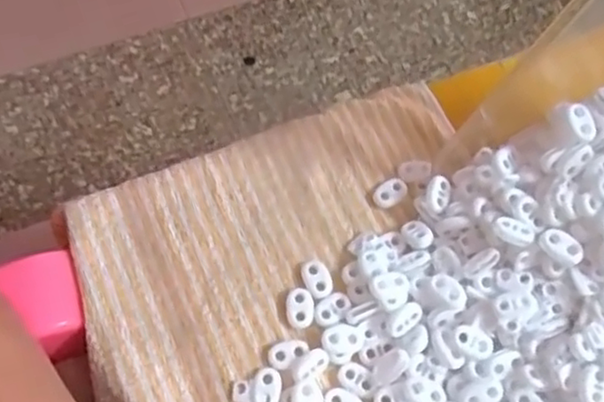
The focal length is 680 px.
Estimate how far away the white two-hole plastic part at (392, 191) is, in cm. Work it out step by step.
Edge pixels: (375, 204), (404, 182)
Physical size ≈ 2.3 cm
Apparent size = √((404 - 375)² + (204 - 182)²) = 36 px
Distance from the camera = focal length · physical size / apparent size = 680 · 2.3 / 36 = 43.4 cm
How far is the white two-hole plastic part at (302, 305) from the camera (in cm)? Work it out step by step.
Edge pixels: (300, 287), (300, 329)
Physical size ≈ 2.3 cm
Apparent size = 329 - 287 = 42 px
Distance from the camera = focal length · physical size / apparent size = 680 · 2.3 / 42 = 37.2 cm
